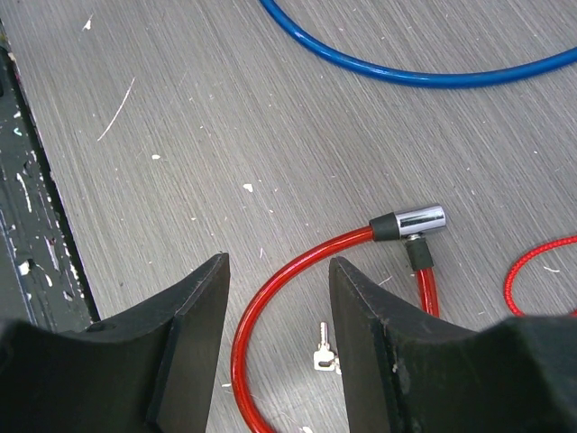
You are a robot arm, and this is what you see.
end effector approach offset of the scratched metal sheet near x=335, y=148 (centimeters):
18.7
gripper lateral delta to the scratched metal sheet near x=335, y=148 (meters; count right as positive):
0.052
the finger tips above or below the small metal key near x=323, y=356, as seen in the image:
above
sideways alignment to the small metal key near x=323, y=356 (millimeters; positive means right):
37
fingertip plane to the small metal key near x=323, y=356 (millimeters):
25
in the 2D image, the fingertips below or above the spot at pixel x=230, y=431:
above
